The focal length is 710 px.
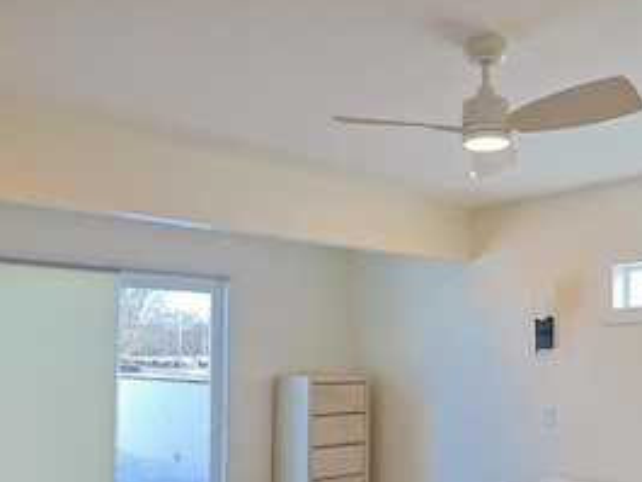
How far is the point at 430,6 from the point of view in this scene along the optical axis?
7.17 feet

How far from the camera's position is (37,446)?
4.39 meters

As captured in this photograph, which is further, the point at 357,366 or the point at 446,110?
the point at 357,366

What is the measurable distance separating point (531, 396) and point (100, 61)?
317cm

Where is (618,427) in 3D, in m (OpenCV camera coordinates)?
(1.75, 1.09, 3.87)

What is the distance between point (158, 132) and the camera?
352cm

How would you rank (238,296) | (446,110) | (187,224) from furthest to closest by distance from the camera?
(238,296), (187,224), (446,110)

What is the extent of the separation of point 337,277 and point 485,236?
1484mm

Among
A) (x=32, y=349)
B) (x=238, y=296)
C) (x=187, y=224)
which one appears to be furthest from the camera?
(x=238, y=296)

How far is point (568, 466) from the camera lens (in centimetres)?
411

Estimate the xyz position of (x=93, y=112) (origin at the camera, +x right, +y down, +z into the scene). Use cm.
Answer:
(-97, -53, 329)

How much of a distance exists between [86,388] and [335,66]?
2.95 metres

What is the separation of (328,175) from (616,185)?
1.70m

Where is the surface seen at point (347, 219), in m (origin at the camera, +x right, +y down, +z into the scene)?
(0.18, -0.11, 4.34)

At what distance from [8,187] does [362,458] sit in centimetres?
330

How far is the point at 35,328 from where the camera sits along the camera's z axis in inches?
176

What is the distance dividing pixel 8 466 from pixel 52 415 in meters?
0.38

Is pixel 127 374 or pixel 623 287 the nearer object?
pixel 623 287

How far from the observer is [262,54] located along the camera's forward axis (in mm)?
2582

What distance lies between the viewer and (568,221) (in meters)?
4.35

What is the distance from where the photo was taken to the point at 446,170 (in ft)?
13.0

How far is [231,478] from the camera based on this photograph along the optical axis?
5.15m

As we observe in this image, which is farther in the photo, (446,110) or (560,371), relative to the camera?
(560,371)
